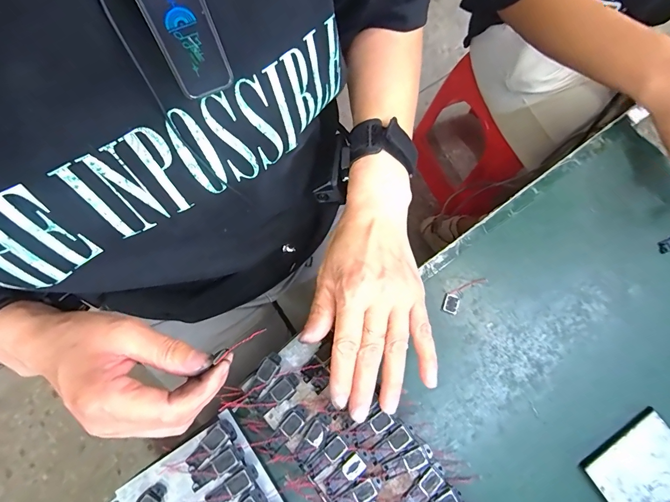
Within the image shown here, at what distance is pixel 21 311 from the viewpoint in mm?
245

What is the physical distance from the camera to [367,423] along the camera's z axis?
0.274 metres

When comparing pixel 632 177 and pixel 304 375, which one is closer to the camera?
pixel 304 375

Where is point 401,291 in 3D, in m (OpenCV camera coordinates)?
(0.049, 0.030, 0.268)

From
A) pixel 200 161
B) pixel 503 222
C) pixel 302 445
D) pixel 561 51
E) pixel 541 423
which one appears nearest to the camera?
pixel 200 161

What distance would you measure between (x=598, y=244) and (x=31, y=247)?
44.3 cm

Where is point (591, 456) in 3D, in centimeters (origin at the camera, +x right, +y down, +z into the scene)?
(20.6, 16.5, 28.7)

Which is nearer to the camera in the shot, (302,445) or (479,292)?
(302,445)

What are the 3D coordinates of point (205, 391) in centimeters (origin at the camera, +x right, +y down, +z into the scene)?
(-8.1, 8.8, 22.2)

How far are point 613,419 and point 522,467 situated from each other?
8.8 cm

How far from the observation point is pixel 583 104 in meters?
0.613

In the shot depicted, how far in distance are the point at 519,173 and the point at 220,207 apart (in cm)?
64.8

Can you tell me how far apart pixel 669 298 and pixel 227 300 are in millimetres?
440

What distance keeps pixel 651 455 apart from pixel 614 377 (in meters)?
0.061

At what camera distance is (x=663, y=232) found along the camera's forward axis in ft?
1.124

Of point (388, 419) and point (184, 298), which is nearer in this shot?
point (388, 419)

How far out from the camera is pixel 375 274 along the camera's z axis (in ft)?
0.857

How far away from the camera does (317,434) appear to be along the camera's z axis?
26.9cm

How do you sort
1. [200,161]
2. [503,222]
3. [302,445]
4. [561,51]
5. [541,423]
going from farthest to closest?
[561,51] > [503,222] > [541,423] > [302,445] > [200,161]

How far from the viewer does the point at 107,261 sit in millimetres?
229

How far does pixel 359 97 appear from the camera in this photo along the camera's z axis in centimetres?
33.1

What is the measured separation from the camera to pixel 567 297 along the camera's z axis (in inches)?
12.89

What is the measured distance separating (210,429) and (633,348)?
1.200 feet
